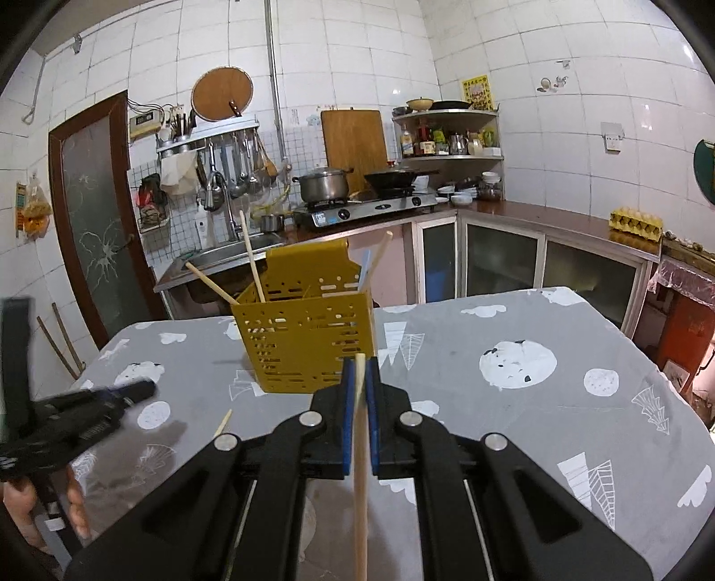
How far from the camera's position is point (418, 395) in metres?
0.298

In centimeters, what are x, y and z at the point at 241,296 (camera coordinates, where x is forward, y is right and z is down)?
(30.3, -13.7, 0.4)

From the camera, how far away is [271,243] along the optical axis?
3.786ft

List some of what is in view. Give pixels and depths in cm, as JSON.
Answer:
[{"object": "grey cloth", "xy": [492, 424], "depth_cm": 23.8}, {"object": "yellow perforated plastic caddy", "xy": [309, 339], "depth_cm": 29.3}, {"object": "yellow poster", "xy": [478, 91], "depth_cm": 146.3}]

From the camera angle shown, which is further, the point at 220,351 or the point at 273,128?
the point at 273,128

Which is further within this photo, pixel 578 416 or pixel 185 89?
pixel 185 89

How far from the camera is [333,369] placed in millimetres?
307

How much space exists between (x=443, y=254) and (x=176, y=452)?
1.497 meters

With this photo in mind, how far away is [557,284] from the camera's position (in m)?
1.034

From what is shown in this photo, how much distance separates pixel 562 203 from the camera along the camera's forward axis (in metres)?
1.285

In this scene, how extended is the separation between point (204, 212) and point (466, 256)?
1.487m

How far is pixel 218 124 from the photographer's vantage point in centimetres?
117.3

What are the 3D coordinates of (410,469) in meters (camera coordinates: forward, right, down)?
(0.063, 0.014, 0.048)

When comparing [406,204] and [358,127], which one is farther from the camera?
[358,127]

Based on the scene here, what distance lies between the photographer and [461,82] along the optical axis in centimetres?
154.3

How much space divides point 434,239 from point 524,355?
118.6cm

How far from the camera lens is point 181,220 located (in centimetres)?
129.8

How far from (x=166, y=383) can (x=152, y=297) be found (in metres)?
1.379
